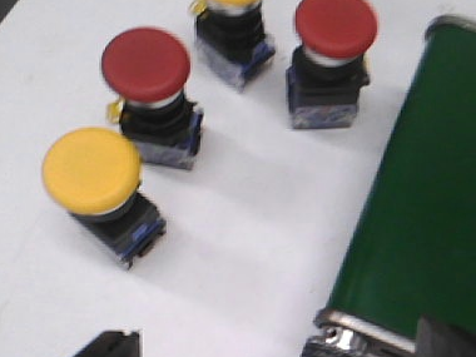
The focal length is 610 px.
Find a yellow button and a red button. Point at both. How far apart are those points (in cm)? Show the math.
Yellow button: at (90, 168), depth ≈ 24.5 cm
Red button: at (145, 62), depth ≈ 26.6 cm
Offset across the image ≈ 5.1 cm
Depth offset = 26.6 − 24.5 = 2.1 cm
Distance = √(offset across the image² + depth offset²) = √(5.1² + 2.1²) = 5.5 cm
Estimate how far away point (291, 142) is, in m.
0.34
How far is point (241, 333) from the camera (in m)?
0.30
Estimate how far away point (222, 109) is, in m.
0.34
